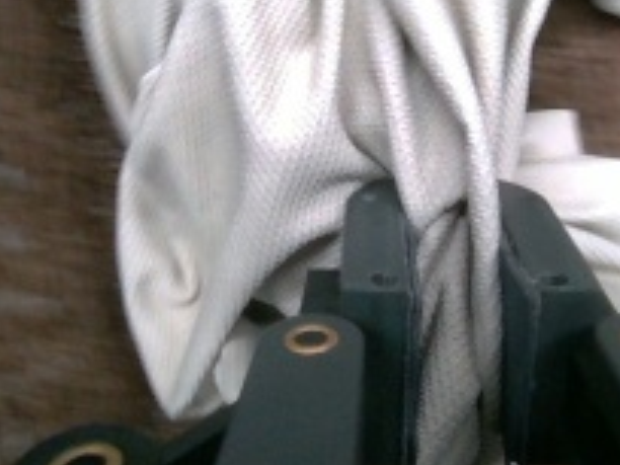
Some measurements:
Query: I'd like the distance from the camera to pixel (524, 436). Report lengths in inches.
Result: 3.2 in
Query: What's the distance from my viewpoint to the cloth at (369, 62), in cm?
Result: 8.9 cm
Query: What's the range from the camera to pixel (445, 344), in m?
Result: 0.092 m
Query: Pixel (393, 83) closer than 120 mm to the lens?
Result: Yes
